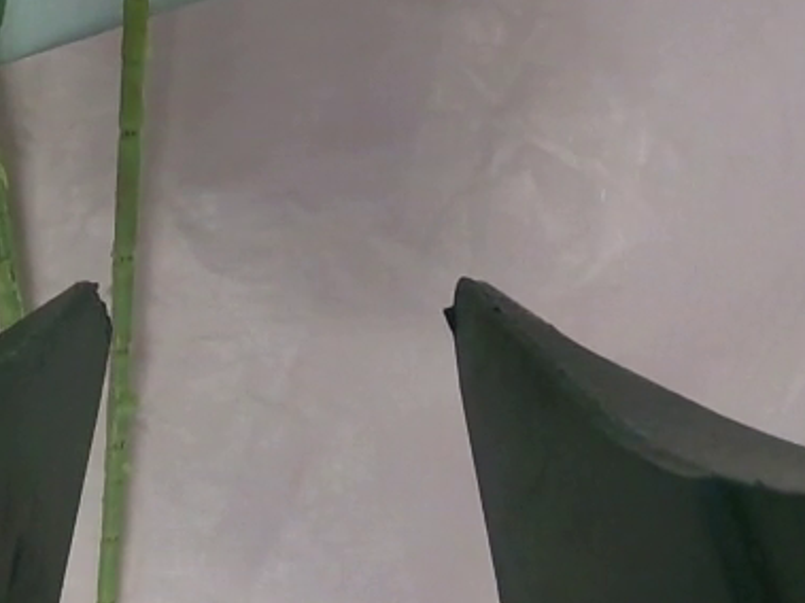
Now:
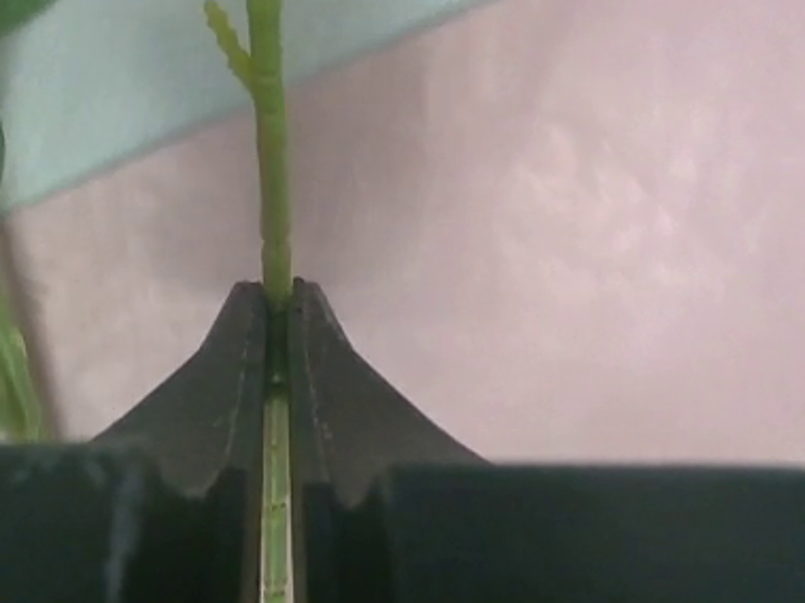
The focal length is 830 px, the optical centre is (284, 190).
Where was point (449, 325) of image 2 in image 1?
[406, 201]
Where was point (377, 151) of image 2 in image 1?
[351, 25]
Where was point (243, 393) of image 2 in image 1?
on the gripper
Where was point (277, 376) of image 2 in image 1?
on the gripper
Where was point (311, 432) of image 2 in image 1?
on the gripper
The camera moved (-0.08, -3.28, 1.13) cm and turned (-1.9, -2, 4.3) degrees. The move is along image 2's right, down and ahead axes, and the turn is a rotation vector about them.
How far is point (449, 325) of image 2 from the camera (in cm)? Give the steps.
Match in image 1: (406, 201)
Lens distortion: small
With the camera's turn undone = (406, 201) rotated by (1.9, 2, -4.3) degrees = (435, 163)
Shift in y = 163 - 325 = -162 px
Pixels from centre = 163 - 190 = -27 px
Depth = (focal length * move down - pixels from centre * move ahead) / shift = (830 * (-3.28) - (-27) * 1.13) / (-162) = (-2722.4 - (-30.51)) / (-162) = -2691.89 / (-162) = 16.6 cm
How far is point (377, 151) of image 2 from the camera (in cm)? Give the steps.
Match in image 1: (351, 25)
Lens distortion: small
With the camera's turn undone = (351, 25) rotated by (1.9, 2, -4.3) degrees = (367, -10)
Shift in y = -10 - 151 = -161 px
Pixels from centre = -10 - 190 = -200 px
Depth = (focal length * move down - pixels from centre * move ahead) / shift = (830 * (-3.28) - (-200) * 1.13) / (-161) = (-2722.4 - (-226)) / (-161) = -2496.4 / (-161) = 15.5 cm
